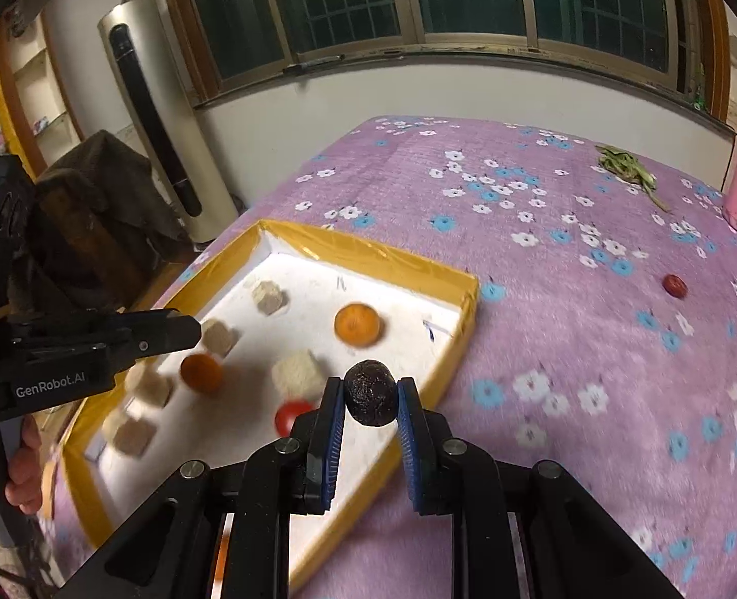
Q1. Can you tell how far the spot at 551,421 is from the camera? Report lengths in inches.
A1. The camera is 6.2 in from the spot at 551,421.

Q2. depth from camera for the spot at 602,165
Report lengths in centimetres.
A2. About 34.7 cm.

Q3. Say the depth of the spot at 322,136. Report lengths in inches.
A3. Close to 53.1 in.

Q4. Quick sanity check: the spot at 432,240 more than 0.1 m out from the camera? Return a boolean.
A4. true

